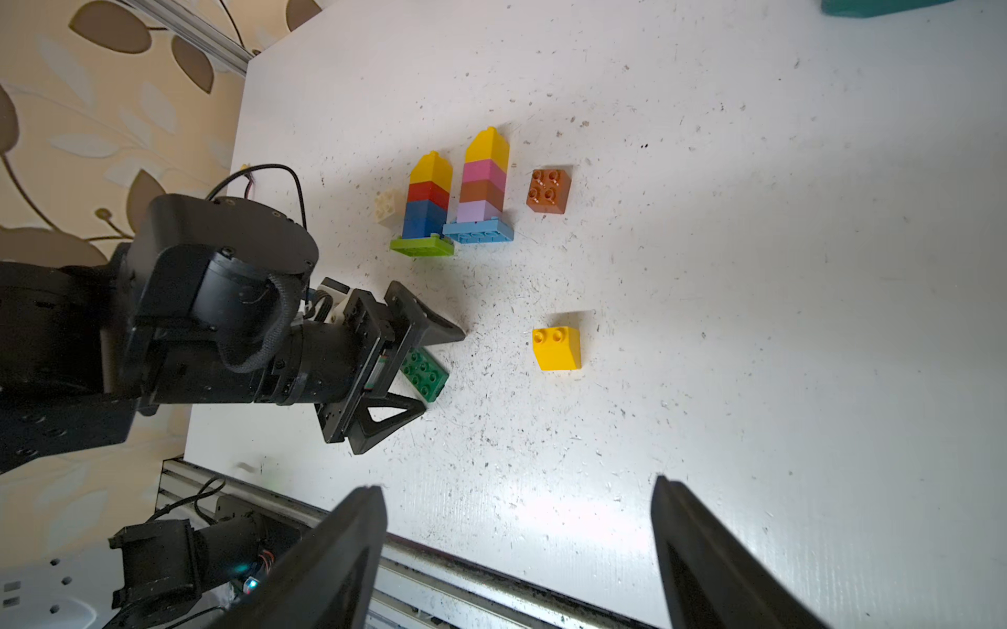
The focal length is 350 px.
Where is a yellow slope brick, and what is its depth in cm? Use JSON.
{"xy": [558, 349], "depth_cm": 28.0}
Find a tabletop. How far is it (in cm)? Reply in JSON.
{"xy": [763, 271], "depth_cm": 24.9}
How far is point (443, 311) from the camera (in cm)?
37.5
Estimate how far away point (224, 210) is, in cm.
19.1
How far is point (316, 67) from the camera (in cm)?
57.1
